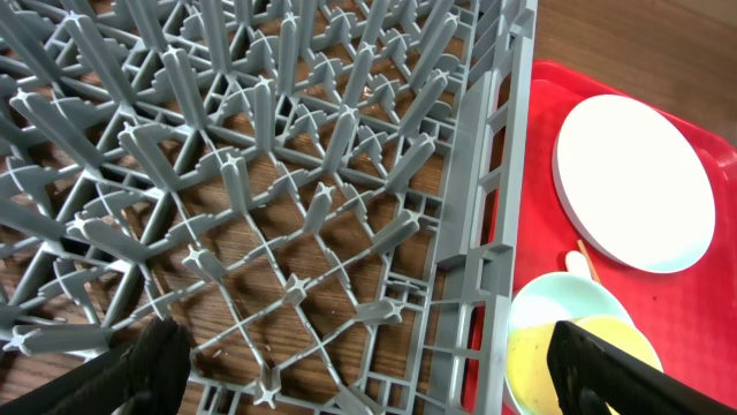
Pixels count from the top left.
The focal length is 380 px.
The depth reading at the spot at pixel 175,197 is 26 centimeters.
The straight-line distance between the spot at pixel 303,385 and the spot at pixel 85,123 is 24 centimeters.
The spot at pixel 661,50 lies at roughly 47 centimeters from the camera.
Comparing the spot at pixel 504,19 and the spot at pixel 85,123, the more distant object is the spot at pixel 504,19.
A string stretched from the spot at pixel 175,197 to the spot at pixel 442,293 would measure 21 centimeters.
